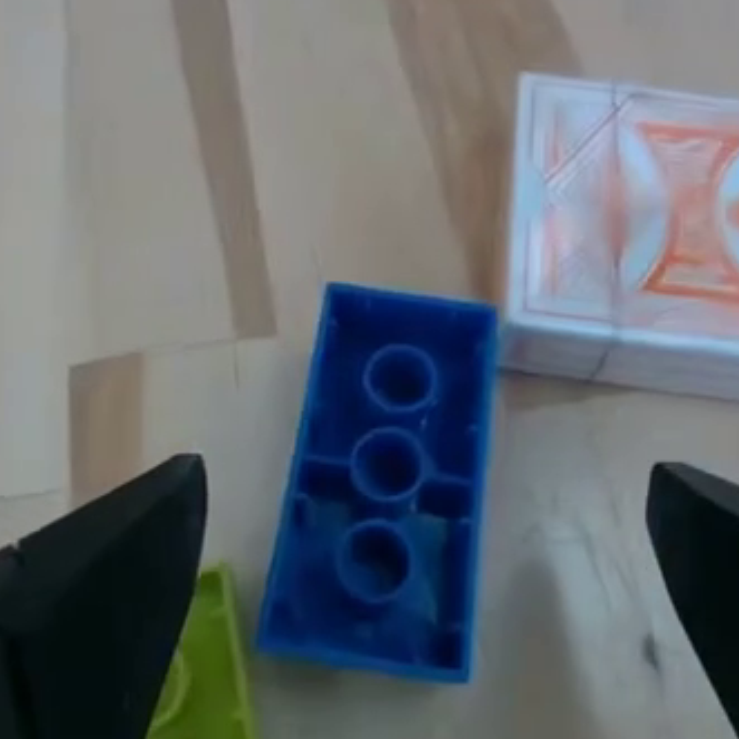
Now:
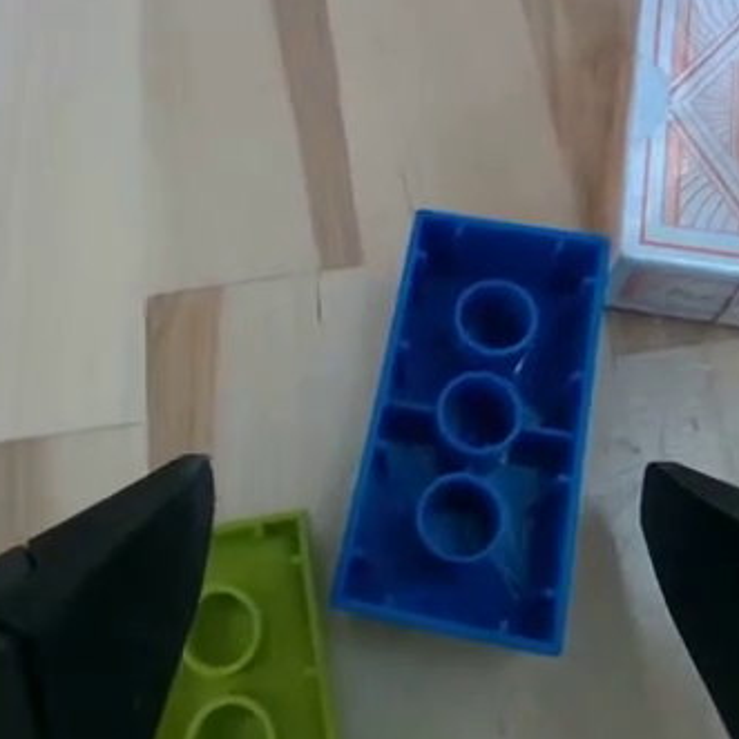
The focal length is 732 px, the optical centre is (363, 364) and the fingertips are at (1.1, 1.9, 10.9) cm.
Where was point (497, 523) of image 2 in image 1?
[407, 564]
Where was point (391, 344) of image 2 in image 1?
[307, 404]
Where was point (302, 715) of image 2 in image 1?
out of view
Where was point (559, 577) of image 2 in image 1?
[465, 611]
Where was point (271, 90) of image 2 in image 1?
[188, 176]
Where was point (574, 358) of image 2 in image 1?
[472, 412]
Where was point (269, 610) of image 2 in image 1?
[195, 662]
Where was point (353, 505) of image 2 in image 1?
[276, 552]
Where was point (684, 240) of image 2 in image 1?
[561, 308]
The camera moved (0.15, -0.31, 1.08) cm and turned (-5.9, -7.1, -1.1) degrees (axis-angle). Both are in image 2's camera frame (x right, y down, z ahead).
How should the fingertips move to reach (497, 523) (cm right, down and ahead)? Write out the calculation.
In image 1: (407, 564)
Lens distortion: small
With the camera's turn undone = (407, 564) rotated by (5.9, 7.1, 1.1) degrees = (494, 489)
Shift in y = 489 − 523 = -34 px
Pixels from centre = 489 − 364 = 125 px
Depth = (focal length × move down − pixels from centre × move ahead) / shift = (732 × (-0.31) − 125 × 1.08) / (-34) = (-226.92 − 135) / (-34) = -361.92 / (-34) = 10.6 cm
Right of the camera = (x − centre x) × depth / focal length = (497 − 363) × 10.6 / 732 = 1.9 cm
Down from the camera = (y − centre y) × depth / focal length = (523 − 364) × 10.6 / 732 = 2.3 cm
From the fingertips = (right, down, depth) − fingertips = (1.9, 2.3, 10.6) − (1.1, 1.9, 10.9) = (0.8, 0.4, -0.3) cm
Would closing now pinch that exact spot? yes
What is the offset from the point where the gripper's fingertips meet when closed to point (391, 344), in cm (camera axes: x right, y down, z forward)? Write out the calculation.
In image 1: (307, 404)
Lens distortion: small
With the camera's turn undone = (307, 404) rotated by (5.9, 7.1, 1.1) degrees = (398, 328)
Shift in y = 328 − 344 = -16 px
Pixels from centre = 328 − 364 = -36 px
Depth = (focal length × move down − pixels from centre × move ahead) / shift = (732 × (-0.31) − (-36) × 1.08) / (-16) = (-226.92 − (-38.88)) / (-16) = -188.04 / (-16) = 11.8 cm
Right of the camera = (x − centre x) × depth / focal length = (391 − 363) × 11.8 / 732 = 0.5 cm
Down from the camera = (y − centre y) × depth / focal length = (344 − 364) × 11.8 / 732 = -0.3 cm
From the fingertips = (right, down, depth) − fingertips = (0.5, -0.3, 11.8) − (1.1, 1.9, 10.9) = (-0.6, -2.2, 0.9) cm
Would closing now pinch that exact spot? no
